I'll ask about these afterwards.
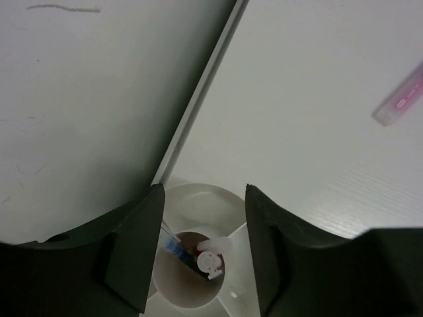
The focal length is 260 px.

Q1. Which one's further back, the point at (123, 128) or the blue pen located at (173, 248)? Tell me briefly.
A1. the point at (123, 128)

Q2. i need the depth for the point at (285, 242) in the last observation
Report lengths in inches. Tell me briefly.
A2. Roughly 2.8 in from the viewpoint.

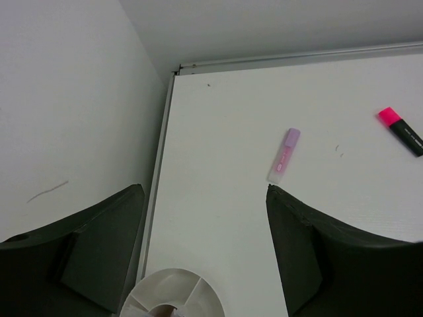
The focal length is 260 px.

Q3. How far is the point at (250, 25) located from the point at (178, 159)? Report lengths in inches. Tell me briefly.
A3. About 13.7 in.

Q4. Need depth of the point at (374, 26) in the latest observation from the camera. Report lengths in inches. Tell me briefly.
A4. Approximately 22.6 in.

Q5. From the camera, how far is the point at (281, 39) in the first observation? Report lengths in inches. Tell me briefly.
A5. Maybe 14.6 in.

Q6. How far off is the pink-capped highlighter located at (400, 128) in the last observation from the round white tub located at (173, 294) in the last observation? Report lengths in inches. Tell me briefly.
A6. Around 19.1 in.

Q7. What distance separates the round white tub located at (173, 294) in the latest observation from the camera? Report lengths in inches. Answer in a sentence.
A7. Its depth is about 15.4 in.

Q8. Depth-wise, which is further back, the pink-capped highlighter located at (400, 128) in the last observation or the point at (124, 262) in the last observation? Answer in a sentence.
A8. The pink-capped highlighter located at (400, 128) in the last observation is further.

